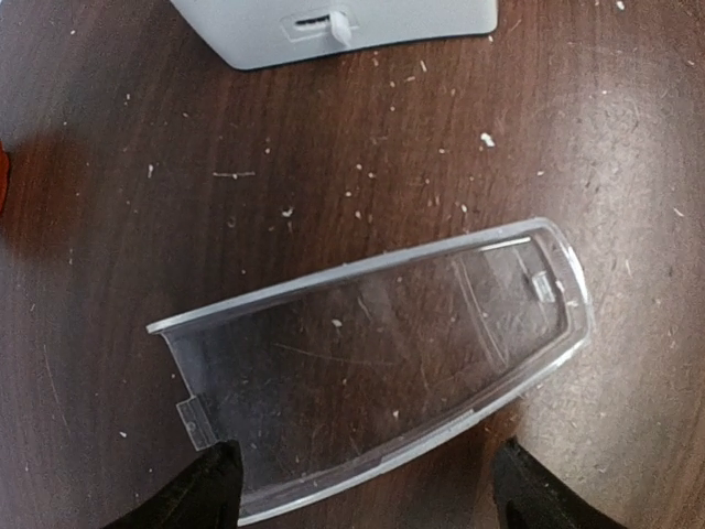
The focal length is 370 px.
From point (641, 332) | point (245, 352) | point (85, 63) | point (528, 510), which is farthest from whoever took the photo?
point (85, 63)

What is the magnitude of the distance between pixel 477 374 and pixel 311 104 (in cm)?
10.4

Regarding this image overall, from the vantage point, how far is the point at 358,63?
4.53 inches

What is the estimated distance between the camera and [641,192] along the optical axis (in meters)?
0.094

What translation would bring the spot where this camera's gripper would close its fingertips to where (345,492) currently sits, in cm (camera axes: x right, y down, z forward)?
(-0.7, 2.4, 2.2)

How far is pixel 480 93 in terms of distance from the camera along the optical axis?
0.106 m

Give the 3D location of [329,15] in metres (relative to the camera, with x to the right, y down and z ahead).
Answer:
(-0.010, -0.080, 0.095)

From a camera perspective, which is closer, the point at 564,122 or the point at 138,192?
the point at 564,122

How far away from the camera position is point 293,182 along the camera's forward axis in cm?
12.0

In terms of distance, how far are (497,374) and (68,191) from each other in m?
0.212

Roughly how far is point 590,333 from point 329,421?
0.088 m

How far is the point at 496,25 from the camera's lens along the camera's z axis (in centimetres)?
10.3

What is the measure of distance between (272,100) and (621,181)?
0.403 ft

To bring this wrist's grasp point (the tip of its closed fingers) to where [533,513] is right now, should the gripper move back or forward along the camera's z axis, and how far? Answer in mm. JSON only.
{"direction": "back", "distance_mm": 28}

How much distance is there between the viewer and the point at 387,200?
113 mm

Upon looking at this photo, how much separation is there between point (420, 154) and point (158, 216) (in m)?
0.104

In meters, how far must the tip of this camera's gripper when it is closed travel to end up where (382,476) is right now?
0.025

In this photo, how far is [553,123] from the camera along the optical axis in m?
0.101

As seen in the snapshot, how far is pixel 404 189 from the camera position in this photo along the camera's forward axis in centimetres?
11.1

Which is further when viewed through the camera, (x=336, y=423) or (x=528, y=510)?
(x=336, y=423)

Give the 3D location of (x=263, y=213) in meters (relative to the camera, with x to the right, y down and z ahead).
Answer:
(-0.034, -0.021, 0.122)

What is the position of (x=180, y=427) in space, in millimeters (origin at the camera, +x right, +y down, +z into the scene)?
(-75, 62, 131)

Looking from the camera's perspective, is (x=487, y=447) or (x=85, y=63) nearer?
(x=487, y=447)

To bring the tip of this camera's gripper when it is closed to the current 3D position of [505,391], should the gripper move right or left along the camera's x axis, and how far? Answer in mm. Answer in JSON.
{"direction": "right", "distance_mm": 43}

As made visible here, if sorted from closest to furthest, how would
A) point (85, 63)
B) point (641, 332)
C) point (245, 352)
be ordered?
point (641, 332)
point (245, 352)
point (85, 63)

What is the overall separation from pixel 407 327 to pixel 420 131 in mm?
61

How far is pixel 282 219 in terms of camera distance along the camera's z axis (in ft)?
0.395
